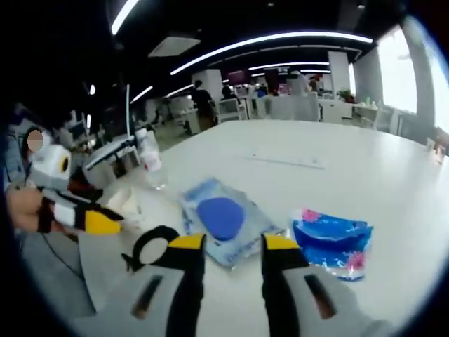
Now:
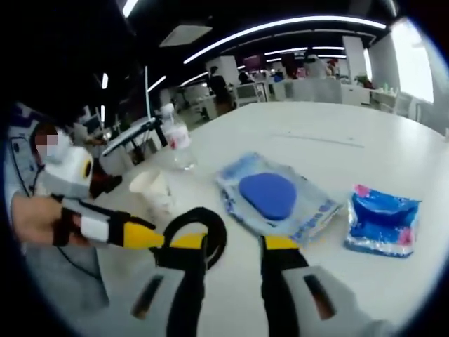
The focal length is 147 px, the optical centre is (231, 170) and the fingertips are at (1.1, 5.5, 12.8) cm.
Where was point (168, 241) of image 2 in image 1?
[138, 252]
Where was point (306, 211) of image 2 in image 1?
[249, 234]
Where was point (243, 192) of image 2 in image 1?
[200, 214]
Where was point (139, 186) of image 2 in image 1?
[116, 203]
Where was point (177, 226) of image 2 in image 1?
[145, 240]
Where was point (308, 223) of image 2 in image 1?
[246, 245]
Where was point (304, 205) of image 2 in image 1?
[250, 228]
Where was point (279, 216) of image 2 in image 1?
[224, 237]
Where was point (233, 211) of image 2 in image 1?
[190, 231]
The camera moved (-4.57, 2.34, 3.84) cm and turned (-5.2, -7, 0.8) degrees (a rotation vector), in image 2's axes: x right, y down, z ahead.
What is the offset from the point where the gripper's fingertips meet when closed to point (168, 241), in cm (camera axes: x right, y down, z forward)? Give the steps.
Same point in image 1: (138, 252)
Lens distortion: too large to triangulate
Estimated depth ~ 19.1 cm
Right of the camera ~ -9.5 cm
Down from the camera ~ 10.8 cm
Offset = (right, down, depth) - fingertips = (-9.5, 10.8, 19.1) - (1.1, 5.5, 12.8) = (-10.6, 5.3, 6.3) cm
Is that point where the fingertips would close? no
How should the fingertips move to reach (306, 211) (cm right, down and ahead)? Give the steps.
Same point in image 1: (249, 234)
Lens distortion: too large to triangulate
Estimated depth ~ 17.3 cm
Right of the camera ~ 10.0 cm
Down from the camera ~ 5.5 cm
Offset = (right, down, depth) - fingertips = (10.0, 5.5, 17.3) - (1.1, 5.5, 12.8) = (8.9, 0.0, 4.5) cm
Is that point where the fingertips would close? no
